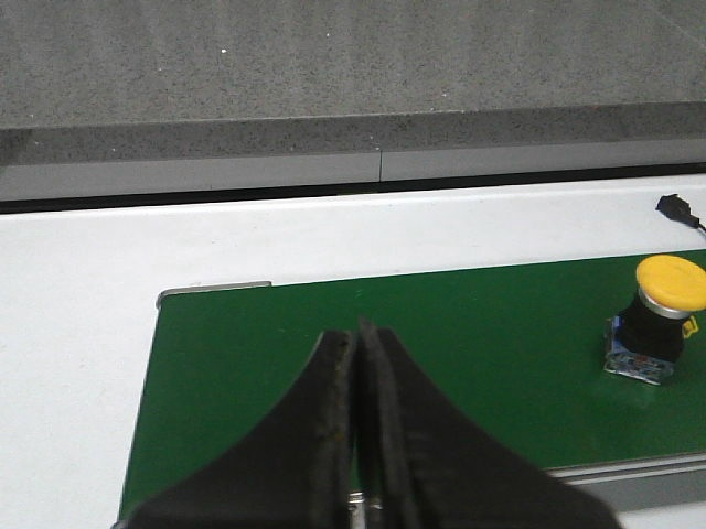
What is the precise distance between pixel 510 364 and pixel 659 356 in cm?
8.1

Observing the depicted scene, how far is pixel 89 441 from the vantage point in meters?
0.37

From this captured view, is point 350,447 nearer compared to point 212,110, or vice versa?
point 350,447

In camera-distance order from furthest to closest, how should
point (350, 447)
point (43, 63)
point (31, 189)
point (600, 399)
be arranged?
point (43, 63), point (31, 189), point (600, 399), point (350, 447)

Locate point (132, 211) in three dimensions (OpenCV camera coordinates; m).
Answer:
(-0.226, -0.030, 0.556)

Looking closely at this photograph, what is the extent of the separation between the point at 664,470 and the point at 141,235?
459 millimetres

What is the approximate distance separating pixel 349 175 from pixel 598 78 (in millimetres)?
273

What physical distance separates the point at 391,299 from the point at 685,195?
0.38 m

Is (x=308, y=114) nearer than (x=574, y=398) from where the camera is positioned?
No

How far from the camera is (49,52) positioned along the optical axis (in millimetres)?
609

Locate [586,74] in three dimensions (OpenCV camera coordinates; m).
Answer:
(0.241, -0.172, 0.565)

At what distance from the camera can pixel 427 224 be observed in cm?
53.9

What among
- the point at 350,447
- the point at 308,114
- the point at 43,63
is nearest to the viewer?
the point at 350,447

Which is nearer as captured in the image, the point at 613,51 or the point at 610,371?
the point at 610,371

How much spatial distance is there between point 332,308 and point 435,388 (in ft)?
0.93

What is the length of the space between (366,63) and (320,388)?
544mm

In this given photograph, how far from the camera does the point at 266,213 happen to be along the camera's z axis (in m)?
0.55

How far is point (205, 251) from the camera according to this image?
1.676 ft

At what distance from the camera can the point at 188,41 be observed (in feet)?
2.07

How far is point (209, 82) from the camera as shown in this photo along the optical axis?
21.93 inches

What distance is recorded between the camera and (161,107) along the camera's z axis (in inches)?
20.44

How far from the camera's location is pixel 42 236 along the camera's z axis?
0.53m

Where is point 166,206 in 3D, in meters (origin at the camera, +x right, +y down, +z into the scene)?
(-0.194, -0.035, 0.561)
